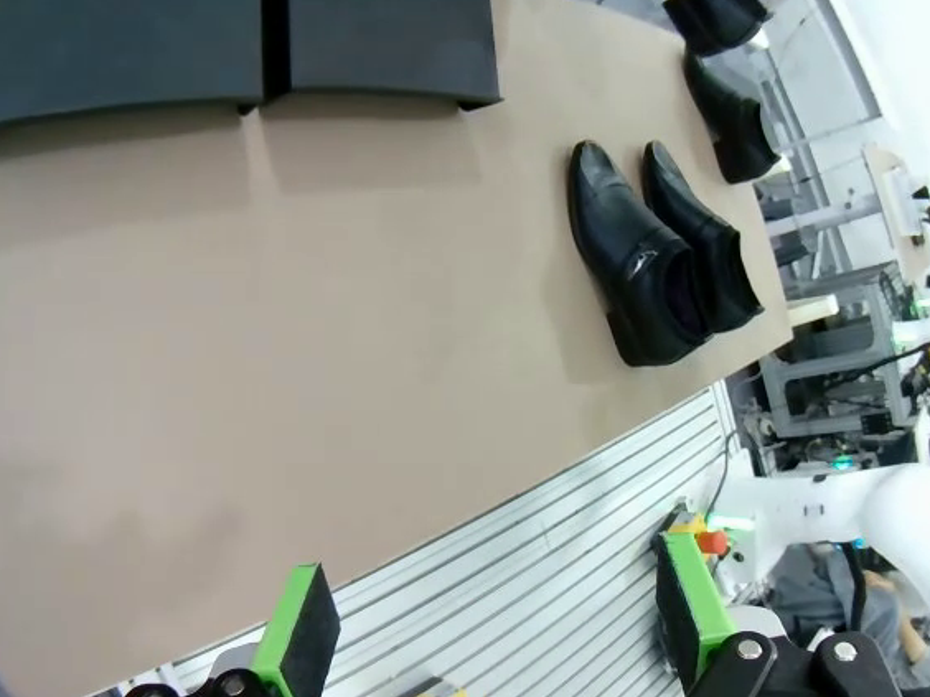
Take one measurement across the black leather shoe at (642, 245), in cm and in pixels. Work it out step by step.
Actual span ≈ 10.4 cm
Opposite edges: (587, 268), (673, 233)
Span in the image = √((673 - 587)² + (268 - 233)²) = 93 px
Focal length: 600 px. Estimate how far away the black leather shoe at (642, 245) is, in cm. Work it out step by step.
Distance = focal length × actual span / span in the image = 600 × 10.4 / 93 = 67.1 cm
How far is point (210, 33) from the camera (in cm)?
33.7
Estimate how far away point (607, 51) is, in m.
0.757
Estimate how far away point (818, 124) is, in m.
3.103
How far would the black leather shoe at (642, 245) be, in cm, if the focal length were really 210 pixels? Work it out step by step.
Distance = focal length × actual span / span in the image = 210 × 10.4 / 93 = 23.5 cm
